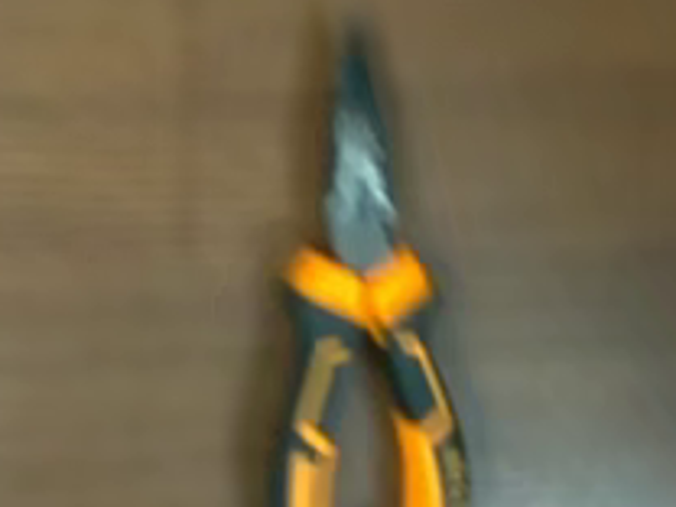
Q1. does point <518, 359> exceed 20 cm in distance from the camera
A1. yes

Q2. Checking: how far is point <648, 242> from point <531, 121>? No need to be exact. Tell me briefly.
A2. Estimated: 5 cm.

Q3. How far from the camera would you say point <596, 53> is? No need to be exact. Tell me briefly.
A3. Depth: 31 cm.

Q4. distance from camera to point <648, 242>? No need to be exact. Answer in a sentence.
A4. It's 33 cm away.

